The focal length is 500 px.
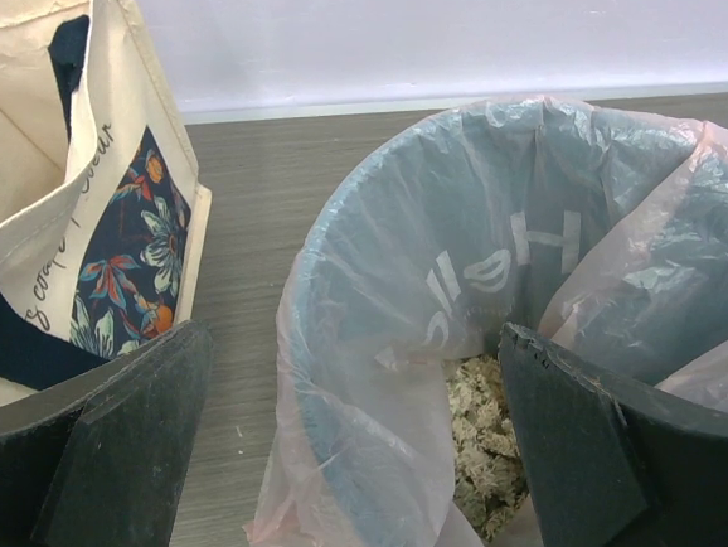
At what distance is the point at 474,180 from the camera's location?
0.268 meters

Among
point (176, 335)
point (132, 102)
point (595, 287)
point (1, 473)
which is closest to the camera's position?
point (1, 473)

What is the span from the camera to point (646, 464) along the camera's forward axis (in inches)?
2.93

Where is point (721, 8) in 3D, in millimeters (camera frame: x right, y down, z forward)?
(442, -328, 605)

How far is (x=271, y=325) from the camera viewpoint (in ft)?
1.562

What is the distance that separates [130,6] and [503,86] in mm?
480

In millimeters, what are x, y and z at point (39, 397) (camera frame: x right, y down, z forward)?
(-59, 22, 89)

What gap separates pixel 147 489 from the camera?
10.4 centimetres

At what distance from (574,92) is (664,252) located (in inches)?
19.42

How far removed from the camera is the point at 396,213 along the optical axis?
0.815 feet

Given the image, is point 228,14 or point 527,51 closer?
point 228,14

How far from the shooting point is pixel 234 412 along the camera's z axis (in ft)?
1.423

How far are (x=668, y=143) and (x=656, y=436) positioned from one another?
21.6 cm

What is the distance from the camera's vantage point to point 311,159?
1.900 ft

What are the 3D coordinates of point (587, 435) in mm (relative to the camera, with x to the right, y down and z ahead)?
(43, 31, 93)

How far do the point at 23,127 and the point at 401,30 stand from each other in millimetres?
401

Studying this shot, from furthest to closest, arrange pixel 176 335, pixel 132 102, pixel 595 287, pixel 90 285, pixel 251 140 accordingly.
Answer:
pixel 251 140
pixel 132 102
pixel 90 285
pixel 595 287
pixel 176 335

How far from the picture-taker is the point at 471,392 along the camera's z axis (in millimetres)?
422

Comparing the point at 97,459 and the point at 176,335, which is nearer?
the point at 97,459

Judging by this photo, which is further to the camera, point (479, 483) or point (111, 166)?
point (479, 483)

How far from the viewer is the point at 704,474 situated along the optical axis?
0.062 meters

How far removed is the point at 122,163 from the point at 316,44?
0.313 m

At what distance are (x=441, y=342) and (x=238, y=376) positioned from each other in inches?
8.29
